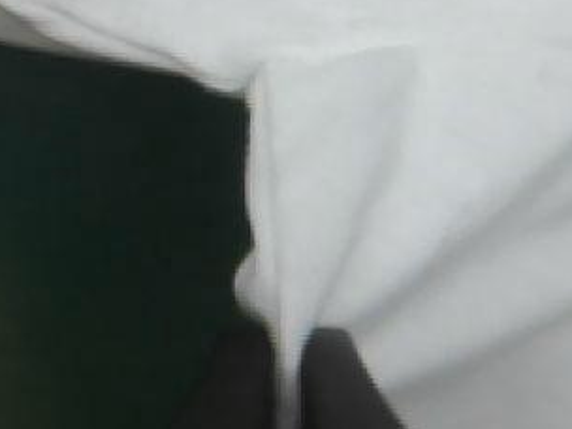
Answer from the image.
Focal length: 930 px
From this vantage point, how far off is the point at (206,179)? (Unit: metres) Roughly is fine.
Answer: ~0.19 m
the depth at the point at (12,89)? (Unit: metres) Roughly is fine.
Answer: ~0.18 m
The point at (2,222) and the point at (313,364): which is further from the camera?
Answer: the point at (2,222)
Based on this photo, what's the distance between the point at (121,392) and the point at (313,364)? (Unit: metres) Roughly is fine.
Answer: ~0.11 m
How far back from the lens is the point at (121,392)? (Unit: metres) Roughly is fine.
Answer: ~0.20 m
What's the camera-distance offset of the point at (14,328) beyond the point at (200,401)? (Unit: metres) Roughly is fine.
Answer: ~0.10 m
